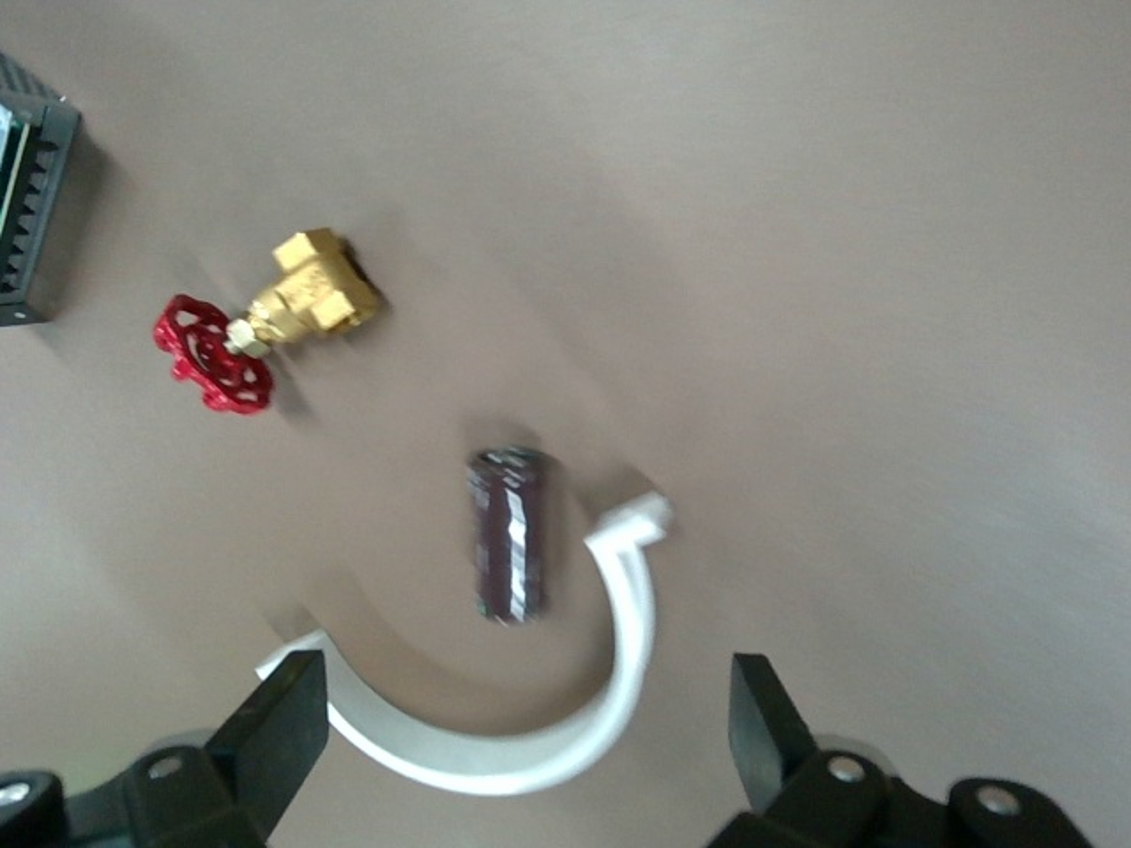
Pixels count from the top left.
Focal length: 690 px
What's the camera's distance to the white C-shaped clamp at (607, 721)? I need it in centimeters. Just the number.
26.4
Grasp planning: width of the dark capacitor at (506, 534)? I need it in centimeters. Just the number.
2.5
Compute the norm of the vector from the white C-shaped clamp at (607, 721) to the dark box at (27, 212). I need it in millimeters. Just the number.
307
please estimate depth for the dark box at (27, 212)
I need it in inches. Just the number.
10.8
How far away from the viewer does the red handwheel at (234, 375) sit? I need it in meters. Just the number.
0.261
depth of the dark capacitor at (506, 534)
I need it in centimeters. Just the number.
25.4
